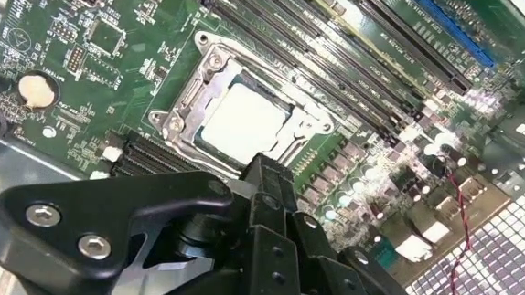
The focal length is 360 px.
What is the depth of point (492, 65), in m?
0.21
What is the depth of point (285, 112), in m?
0.23
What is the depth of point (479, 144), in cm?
25.0
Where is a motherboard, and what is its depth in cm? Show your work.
Pixel: (373, 84)
Edges: (12, 123), (498, 123)
Size in pixels = 498 − 12 = 486 px
Physical size ≈ 32.1 cm
Distance = focal length × physical size ÷ size in pixels = 360 × 32.1 ÷ 486 = 23.8 cm
